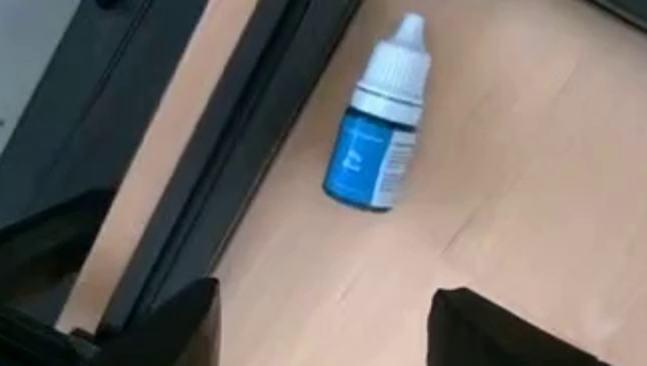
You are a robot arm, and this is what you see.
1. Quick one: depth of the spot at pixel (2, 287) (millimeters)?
Close to 182 mm.
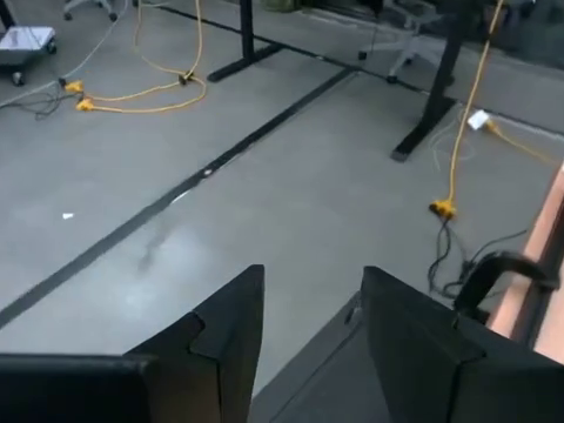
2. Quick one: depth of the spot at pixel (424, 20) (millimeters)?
Close to 2447 mm.
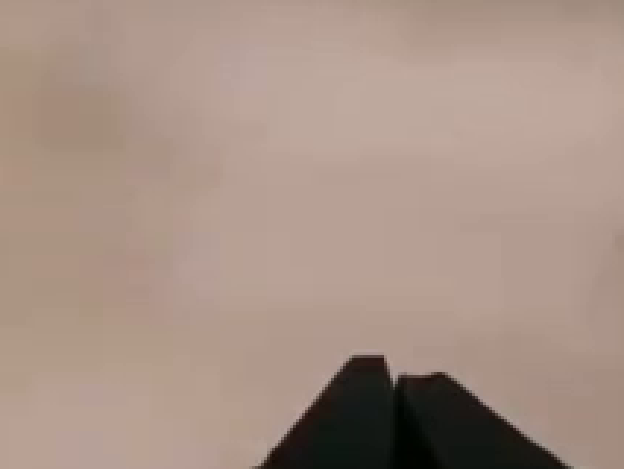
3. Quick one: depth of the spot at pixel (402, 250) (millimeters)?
Close to 333 mm.
